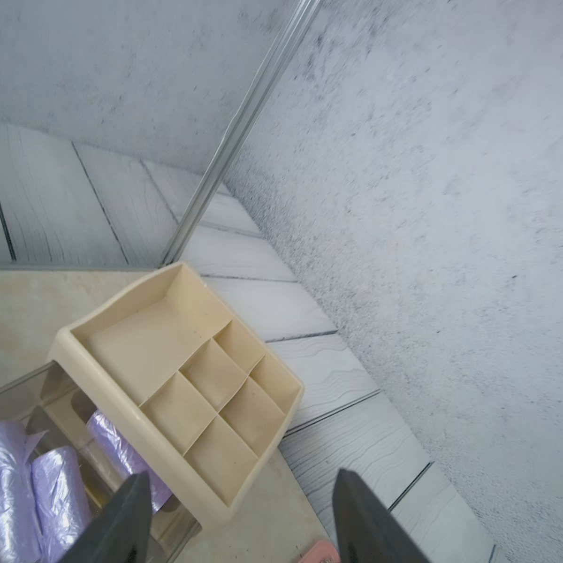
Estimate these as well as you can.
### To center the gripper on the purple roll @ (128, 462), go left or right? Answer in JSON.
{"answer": "left"}

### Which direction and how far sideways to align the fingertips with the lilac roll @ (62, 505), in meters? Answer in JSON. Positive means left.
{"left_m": 0.142}

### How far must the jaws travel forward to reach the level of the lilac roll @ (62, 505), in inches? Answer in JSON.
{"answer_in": 3.4}

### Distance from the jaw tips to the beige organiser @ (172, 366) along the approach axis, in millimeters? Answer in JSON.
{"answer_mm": 194}

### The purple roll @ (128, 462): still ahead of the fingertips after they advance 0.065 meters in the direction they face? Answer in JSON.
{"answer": true}

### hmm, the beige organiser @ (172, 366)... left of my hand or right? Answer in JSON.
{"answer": "left"}

